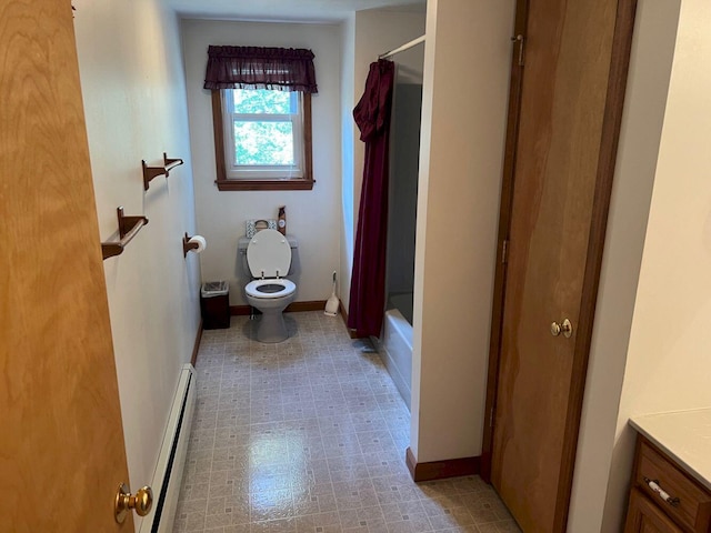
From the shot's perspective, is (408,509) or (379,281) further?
(379,281)

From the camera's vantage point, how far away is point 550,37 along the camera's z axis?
5.28ft

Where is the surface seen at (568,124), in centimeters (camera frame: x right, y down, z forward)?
(65, -43, 153)

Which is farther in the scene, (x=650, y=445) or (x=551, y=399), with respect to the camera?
(x=551, y=399)

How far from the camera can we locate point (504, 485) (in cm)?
209

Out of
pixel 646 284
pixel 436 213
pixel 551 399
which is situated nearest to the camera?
pixel 646 284

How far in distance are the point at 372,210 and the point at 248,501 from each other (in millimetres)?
1871

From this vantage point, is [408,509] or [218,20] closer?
[408,509]

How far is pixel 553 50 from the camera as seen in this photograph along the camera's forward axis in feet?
5.23

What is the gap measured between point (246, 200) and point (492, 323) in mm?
2611

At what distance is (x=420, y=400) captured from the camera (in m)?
2.20

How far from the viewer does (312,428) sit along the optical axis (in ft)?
8.84

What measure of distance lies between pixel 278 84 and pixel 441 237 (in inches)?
96.5

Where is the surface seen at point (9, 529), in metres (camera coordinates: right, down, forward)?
(-0.37, 0.28, 0.53)

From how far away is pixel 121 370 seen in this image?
5.14ft

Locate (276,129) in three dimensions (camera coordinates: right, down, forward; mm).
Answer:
(-646, -1115, 4055)

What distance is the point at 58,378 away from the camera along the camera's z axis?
662 mm

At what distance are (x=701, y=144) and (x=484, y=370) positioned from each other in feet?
4.17

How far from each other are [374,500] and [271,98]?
10.1 feet

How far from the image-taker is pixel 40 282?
24.3 inches

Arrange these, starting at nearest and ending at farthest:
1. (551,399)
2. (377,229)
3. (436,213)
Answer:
(551,399)
(436,213)
(377,229)

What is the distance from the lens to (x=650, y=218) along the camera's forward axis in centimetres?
121

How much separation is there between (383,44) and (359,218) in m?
1.18
